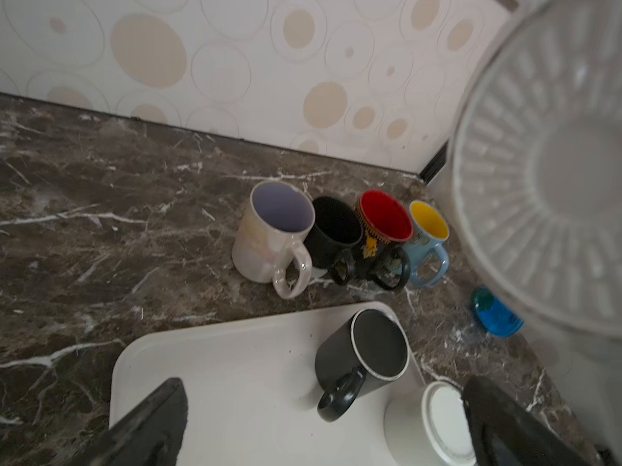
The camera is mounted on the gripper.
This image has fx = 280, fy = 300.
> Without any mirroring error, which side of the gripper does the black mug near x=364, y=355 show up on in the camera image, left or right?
right
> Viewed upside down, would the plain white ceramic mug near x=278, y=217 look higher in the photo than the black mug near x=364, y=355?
no
